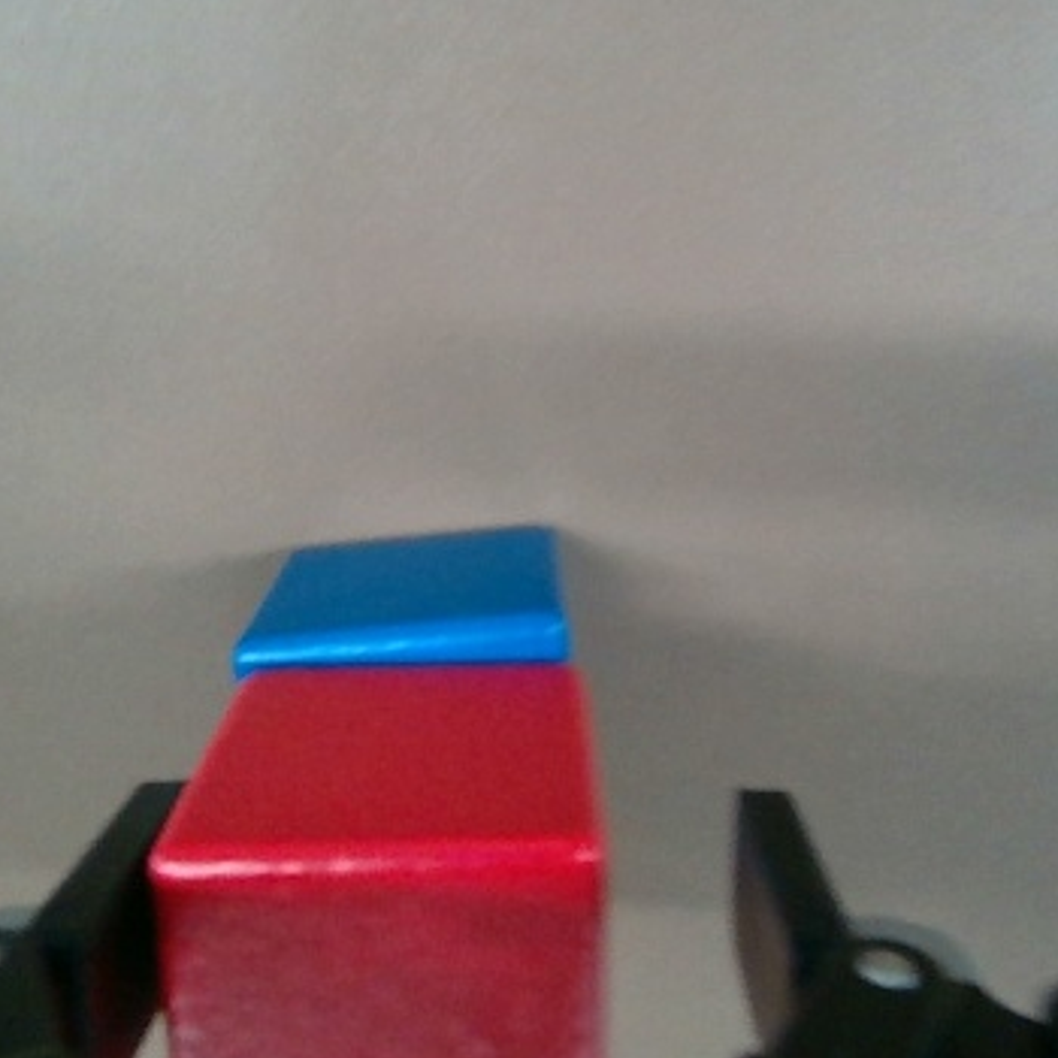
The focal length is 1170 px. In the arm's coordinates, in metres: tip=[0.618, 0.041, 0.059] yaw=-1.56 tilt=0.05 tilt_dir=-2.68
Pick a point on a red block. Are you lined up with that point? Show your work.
Red block: at (379, 893)
Spot straight below the gripper: (475, 838)
Gap right in the image ≈ -0.009 m
Gap up in the image ≈ 0.015 m, after correcting for the viewing angle (in raw pixels, the point is below the landing spot)
Image right, in the arm's axes = (cos(yaw), sin(yaw)) = (cos(-1.56), sin(-1.56)) = (0.011, -1.000)
Image up, in the arm's axes = (-sin(yaw), cos(yaw)) = (1.000, 0.011)
Move = gap right · image right + gap up · image up = -0.009 · (0.011, -1.000) + 0.015 · (1.000, 0.011) = (0.015, 0.009) m
New position = tip + move = (0.618, 0.041) + (0.015, 0.009) = (0.633, 0.050) m
Length of the move = √(0.015² + 0.009²) = 0.017 m
Lined up (within 0.02 m)? 0.017 < 0.02, so yes
